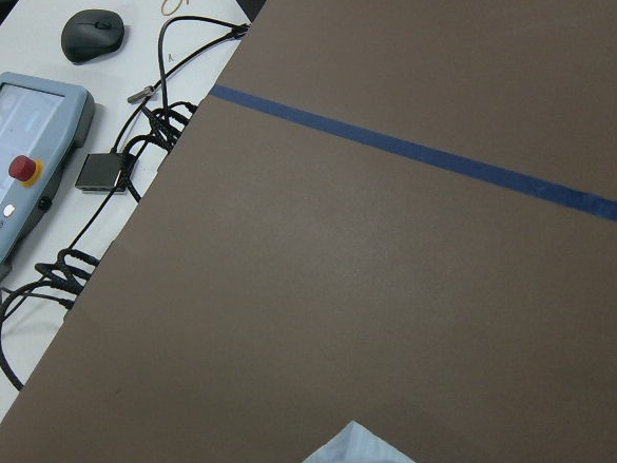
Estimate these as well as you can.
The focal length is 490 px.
how far past the point at 275,339 is the point at 45,424, depth-wise
approx. 1.7 in

how far past the point at 359,449 is the point at 213,54, depth-wise
approx. 13.8 in

how far past the point at 460,33 is the point at 65,160, depth-wise
approx. 11.7 in

Say whether the point at 266,18 is located less than 26 in from the camera that shot this. Return a boolean.
true

Give an estimate of the distance between the point at 45,424 and the point at 359,449.
approx. 8.7 in

How much distance lies between the point at 460,33 and the point at 213,54, point to point?
approx. 13.6 in

